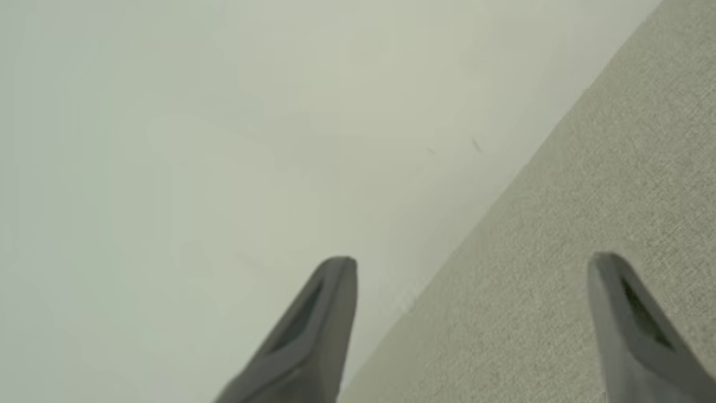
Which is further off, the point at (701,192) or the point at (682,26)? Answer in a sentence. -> The point at (682,26) is farther.
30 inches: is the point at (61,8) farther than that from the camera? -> no
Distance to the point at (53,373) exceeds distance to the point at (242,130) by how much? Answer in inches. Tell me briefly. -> 8.4 inches more distance.
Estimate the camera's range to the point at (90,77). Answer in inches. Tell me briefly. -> 25.8 inches, roughly.
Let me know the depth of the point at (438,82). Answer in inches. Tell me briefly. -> Around 23.2 inches.
